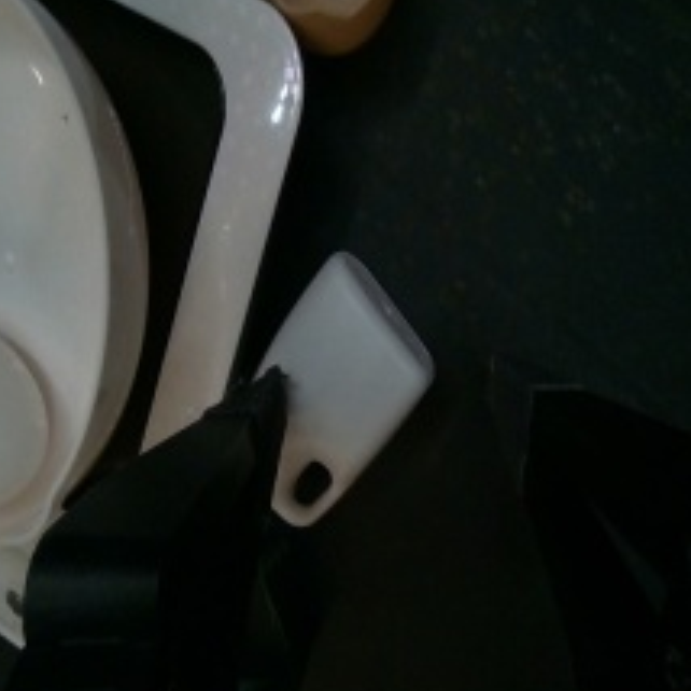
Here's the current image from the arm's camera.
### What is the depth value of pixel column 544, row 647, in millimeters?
Its depth is about 168 millimeters.

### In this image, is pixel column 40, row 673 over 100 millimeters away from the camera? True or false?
false

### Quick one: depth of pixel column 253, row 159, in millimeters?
It's 140 millimeters away.

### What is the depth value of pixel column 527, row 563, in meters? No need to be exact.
It's roughly 0.17 meters from the lens.

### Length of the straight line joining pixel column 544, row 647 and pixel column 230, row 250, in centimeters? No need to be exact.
roughly 14 centimeters

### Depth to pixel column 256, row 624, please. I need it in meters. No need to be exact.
That's 0.18 meters.

